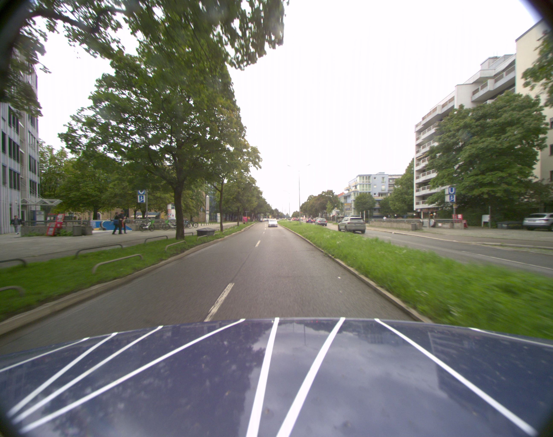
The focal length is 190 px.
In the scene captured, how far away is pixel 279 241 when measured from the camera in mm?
13633

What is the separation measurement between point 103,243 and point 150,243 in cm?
254

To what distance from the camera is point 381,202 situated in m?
64.4

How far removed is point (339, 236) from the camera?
11.5 meters

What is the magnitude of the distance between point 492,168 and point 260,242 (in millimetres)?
27226

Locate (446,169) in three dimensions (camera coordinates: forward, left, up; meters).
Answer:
(22.38, -19.41, 5.93)

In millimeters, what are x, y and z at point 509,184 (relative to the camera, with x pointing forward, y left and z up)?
(18321, -21901, 3384)

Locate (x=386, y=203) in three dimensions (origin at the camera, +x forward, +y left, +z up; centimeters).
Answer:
(6402, -3575, 573)

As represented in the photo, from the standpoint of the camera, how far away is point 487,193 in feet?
72.2

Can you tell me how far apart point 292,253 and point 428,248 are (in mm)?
6764

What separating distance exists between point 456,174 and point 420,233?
16.4m

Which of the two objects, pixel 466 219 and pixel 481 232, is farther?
pixel 466 219

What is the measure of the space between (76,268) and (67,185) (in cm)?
3980

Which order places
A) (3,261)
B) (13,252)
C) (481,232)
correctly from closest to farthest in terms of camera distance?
(3,261) → (13,252) → (481,232)

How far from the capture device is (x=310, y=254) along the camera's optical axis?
8.19 metres

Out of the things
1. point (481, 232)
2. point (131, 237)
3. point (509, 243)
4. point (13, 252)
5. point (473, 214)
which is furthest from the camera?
point (473, 214)

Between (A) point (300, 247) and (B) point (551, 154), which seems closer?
(A) point (300, 247)

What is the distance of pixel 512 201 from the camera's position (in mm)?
18918

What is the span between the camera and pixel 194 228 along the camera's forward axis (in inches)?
1018

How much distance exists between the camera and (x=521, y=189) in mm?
18385

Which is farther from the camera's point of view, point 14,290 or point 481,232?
point 481,232

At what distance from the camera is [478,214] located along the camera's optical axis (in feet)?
70.2

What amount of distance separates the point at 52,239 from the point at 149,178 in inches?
302
